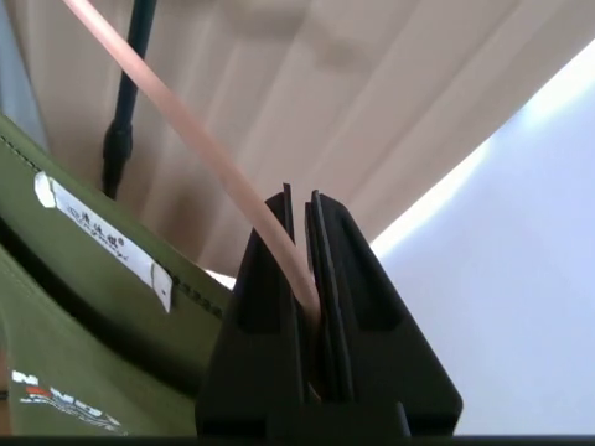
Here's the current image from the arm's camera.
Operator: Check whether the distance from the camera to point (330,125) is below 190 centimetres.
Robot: Yes.
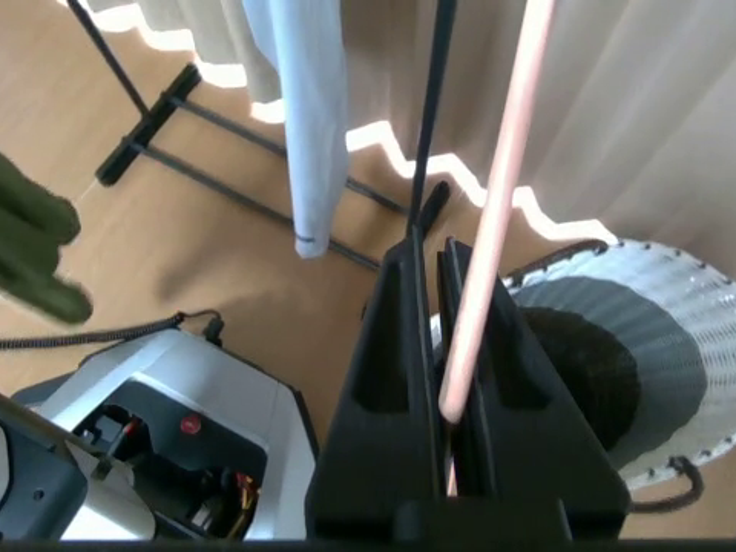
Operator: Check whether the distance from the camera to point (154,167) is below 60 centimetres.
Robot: No.
